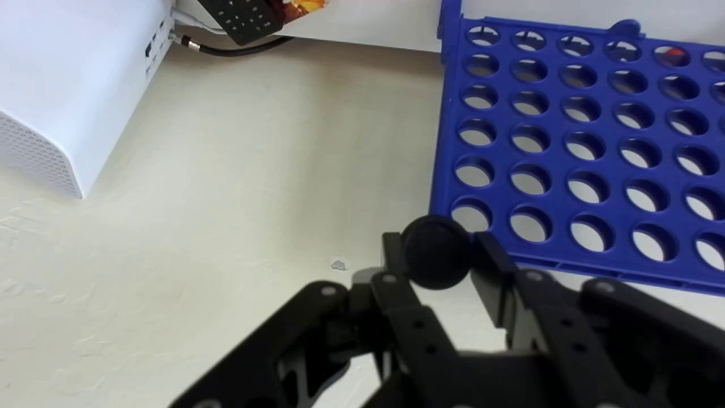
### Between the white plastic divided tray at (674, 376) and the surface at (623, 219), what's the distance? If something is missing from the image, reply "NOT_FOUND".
NOT_FOUND

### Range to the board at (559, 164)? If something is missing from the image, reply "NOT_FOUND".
Approximately 0.259 m.

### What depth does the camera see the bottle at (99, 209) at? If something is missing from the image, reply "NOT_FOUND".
NOT_FOUND

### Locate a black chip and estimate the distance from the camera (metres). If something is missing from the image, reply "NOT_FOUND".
(435, 258), 0.170 m

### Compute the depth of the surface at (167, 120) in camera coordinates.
That's 0.428 m.

